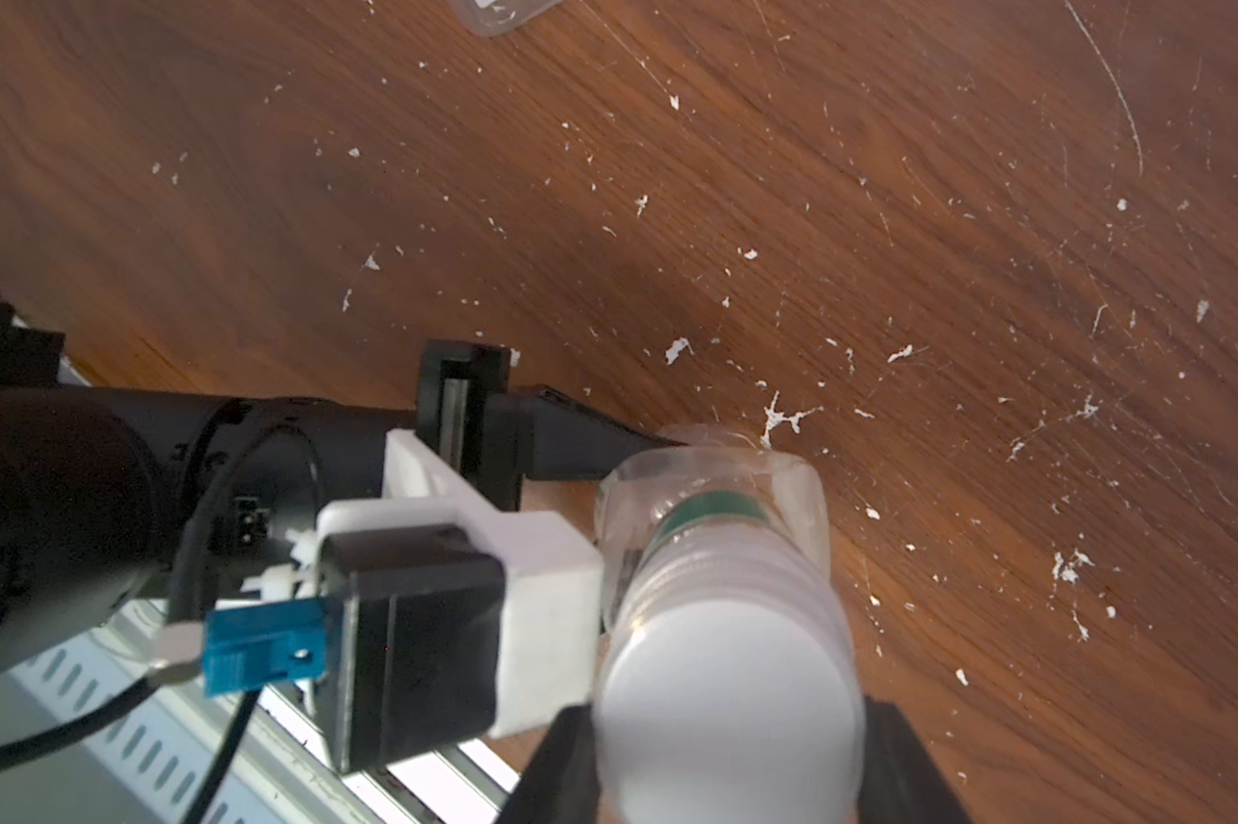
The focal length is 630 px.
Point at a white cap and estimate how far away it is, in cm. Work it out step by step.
Position in the image: (729, 702)
Opposite edges: (594, 704), (862, 704)
Span in the image = 862 - 594 = 268 px
Real span ≈ 3.7 cm
Depth = focal length * real span / span in the image = 630 * 3.7 / 268 = 8.7 cm
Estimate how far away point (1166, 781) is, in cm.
28.2
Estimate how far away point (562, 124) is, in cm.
30.7
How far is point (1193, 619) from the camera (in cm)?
28.4
